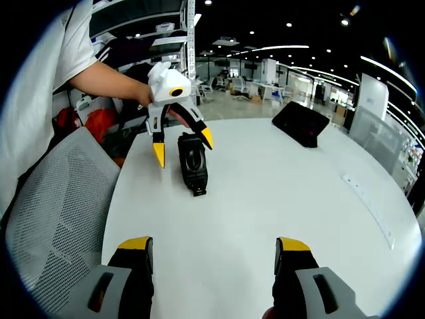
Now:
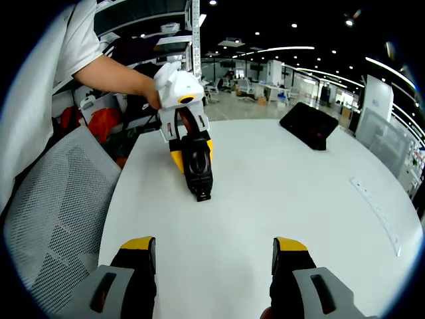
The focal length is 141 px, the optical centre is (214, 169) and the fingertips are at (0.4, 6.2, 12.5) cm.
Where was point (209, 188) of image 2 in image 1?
[205, 184]
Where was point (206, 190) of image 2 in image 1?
[201, 185]
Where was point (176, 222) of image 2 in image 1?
[174, 217]
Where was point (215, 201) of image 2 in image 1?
[211, 197]
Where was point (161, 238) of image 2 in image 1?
[160, 237]
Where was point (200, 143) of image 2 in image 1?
[195, 142]
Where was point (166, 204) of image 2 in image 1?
[164, 201]
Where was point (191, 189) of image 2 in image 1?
[188, 184]
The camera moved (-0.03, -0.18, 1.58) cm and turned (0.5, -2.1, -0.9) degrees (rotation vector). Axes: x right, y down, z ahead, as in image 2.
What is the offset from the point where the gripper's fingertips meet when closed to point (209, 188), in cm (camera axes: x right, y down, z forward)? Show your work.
Same point in image 1: (205, 184)
Lens distortion: small
Corrected for the turn = (205, 184) rotated by (-0.5, 2.1, 0.9) degrees = (210, 185)
Shift in y = 185 - 188 = -3 px, too small to triangulate
Estimated depth ≈ 23.4 cm
Right of the camera = (x - centre x) × depth / focal length = (209 - 214) × 23.4 / 141 = -0.8 cm
Down from the camera = (y - centre y) × depth / focal length = (188 - 169) × 23.4 / 141 = 3.2 cm
Offset = (right, down, depth) - fingertips = (-0.8, 3.2, 23.4) - (0.4, 6.2, 12.5) = (-1.2, -3.0, 10.9) cm
Would the fingertips close on that exact spot? no
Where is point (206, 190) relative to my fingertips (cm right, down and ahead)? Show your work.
Same point in image 1: (201, 185)
Lens distortion: small
Corrected for the turn = (201, 185) rotated by (-0.5, 2.1, 0.9) degrees = (206, 186)
Shift in y = 186 - 190 = -4 px, too small to triangulate
Estimated depth ≈ 23.3 cm
Right of the camera = (x - centre x) × depth / focal length = (206 - 214) × 23.3 / 141 = -1.3 cm
Down from the camera = (y - centre y) × depth / focal length = (190 - 169) × 23.3 / 141 = 3.5 cm
Offset = (right, down, depth) - fingertips = (-1.3, 3.5, 23.3) - (0.4, 6.2, 12.5) = (-1.7, -2.7, 10.8) cm
Would the fingertips close on that exact spot? no
